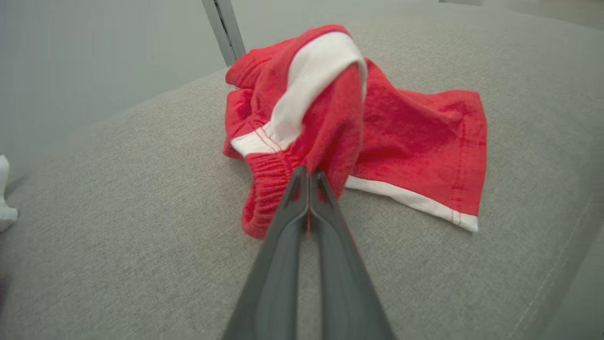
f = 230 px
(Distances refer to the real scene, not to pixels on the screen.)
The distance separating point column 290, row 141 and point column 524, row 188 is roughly 0.19 metres.
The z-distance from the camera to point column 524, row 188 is 0.17 metres.
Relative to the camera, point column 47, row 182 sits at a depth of 0.24 metres.
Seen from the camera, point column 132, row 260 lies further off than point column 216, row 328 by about 0.03 metres.
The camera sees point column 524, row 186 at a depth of 0.17 metres.
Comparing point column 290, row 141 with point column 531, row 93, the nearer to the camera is point column 290, row 141.
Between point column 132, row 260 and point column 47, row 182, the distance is 0.18 metres.
